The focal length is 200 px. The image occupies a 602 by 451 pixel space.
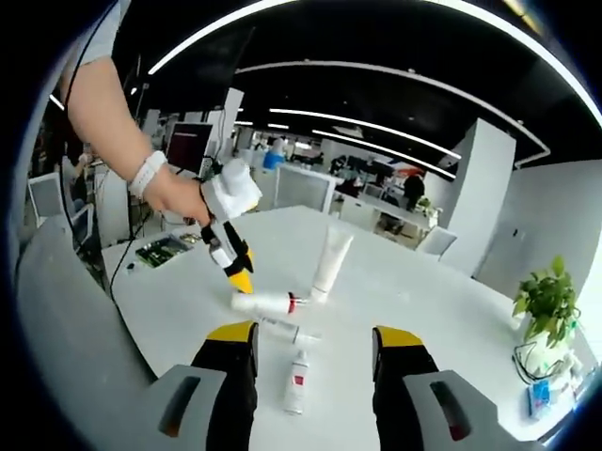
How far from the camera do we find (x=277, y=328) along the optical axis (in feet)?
1.018

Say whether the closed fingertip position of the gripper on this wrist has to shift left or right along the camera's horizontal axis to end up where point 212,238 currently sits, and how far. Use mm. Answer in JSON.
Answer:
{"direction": "left", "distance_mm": 154}

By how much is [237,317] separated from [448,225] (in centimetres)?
282.8

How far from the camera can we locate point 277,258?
0.583m

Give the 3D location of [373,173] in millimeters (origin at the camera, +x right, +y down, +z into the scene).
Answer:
(1573, -1629, 4897)

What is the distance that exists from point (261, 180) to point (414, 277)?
9.346ft

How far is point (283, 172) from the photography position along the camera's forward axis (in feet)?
4.326

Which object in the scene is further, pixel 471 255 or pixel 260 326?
pixel 471 255

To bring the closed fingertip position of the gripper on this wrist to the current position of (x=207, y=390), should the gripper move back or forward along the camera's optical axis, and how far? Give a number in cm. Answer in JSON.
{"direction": "back", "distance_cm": 8.4}

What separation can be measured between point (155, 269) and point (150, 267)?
0.057ft

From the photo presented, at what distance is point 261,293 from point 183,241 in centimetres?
32.8

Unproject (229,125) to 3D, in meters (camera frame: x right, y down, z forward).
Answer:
(-2.017, -2.614, 3.897)

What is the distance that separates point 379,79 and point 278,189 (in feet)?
8.823

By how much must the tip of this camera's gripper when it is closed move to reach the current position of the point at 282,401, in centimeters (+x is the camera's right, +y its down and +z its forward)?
(-5.5, 17.9, 7.7)

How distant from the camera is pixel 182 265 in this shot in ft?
1.340

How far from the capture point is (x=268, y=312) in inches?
14.75

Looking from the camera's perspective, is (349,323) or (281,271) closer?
(349,323)

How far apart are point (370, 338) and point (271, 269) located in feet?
1.008

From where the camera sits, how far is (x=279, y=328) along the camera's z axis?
0.311 meters

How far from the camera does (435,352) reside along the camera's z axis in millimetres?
347

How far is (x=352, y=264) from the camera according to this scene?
68.6 cm

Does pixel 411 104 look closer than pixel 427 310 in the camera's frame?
No

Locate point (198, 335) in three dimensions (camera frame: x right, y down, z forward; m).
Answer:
(-0.194, 0.169, 0.261)

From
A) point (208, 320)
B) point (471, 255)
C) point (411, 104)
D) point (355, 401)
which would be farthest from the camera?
point (411, 104)

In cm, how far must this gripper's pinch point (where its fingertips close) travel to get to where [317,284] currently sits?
31.9

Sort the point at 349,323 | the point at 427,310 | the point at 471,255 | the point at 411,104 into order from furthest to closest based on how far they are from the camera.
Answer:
the point at 411,104, the point at 471,255, the point at 427,310, the point at 349,323

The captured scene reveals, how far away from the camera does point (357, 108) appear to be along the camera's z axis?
3756 millimetres
